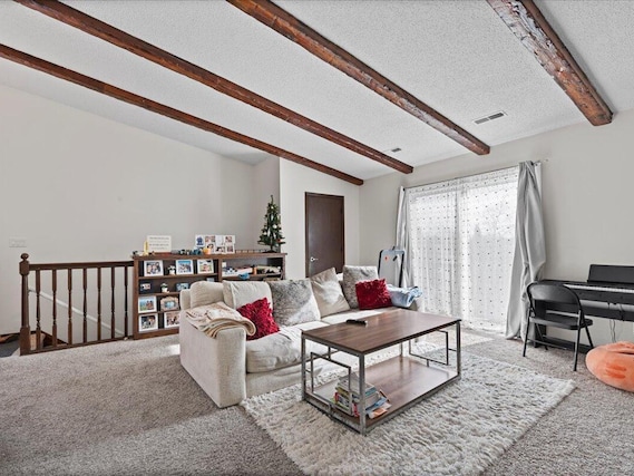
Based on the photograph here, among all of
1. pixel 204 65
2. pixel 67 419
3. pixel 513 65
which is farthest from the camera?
pixel 204 65

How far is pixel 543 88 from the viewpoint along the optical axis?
3.02m

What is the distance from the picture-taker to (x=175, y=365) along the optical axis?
3.14 m

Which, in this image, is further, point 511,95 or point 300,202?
point 300,202

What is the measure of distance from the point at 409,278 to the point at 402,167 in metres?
1.74

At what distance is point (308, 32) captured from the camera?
103 inches

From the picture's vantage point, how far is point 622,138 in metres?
3.25

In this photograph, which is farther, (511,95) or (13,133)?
(13,133)

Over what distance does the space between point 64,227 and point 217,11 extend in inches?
155

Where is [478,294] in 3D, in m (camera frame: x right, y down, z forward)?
(2.14, 0.75, 4.39)

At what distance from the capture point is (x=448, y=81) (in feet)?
9.93

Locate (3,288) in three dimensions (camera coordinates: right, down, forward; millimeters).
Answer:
(-4158, 666, 4478)

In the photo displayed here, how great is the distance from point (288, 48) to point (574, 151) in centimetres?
319

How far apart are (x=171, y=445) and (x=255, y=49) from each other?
304 centimetres

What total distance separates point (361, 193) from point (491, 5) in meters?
4.24

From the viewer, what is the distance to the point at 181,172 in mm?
5623

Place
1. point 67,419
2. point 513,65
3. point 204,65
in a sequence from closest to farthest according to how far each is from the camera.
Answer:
point 67,419
point 513,65
point 204,65

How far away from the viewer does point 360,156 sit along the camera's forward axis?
5136mm

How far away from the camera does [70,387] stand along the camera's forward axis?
2.69 m

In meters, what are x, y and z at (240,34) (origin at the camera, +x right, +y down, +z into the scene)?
(-0.64, -1.70, 2.79)

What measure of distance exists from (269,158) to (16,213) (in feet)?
11.8

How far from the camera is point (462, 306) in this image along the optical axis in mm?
4565

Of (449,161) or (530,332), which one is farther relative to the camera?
(449,161)
